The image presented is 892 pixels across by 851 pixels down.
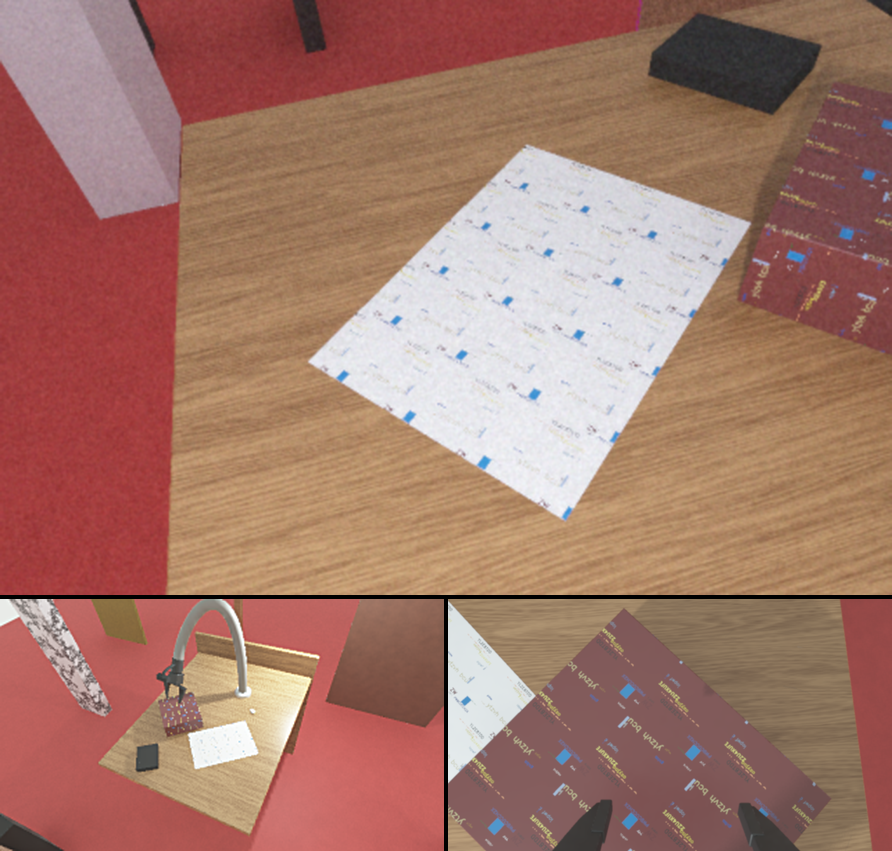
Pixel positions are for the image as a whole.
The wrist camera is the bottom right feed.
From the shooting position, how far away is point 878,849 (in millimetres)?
1056

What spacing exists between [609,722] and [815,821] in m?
0.219

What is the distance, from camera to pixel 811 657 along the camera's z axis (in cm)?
28.6

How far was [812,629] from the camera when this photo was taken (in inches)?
11.35

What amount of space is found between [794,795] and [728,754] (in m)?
0.055

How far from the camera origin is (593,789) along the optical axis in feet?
0.636

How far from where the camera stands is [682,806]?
196mm

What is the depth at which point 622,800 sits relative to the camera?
19.4 centimetres

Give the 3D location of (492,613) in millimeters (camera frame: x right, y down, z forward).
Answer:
(-179, -112, 276)

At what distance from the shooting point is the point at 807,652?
0.286m

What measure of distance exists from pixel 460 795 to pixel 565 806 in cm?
7.3

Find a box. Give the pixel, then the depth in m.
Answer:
(634,759), 0.197 m

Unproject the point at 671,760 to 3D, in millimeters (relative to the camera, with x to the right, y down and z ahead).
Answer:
(1, 26, 198)

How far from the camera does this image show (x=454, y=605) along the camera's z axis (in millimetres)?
275

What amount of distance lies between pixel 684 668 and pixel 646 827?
117mm
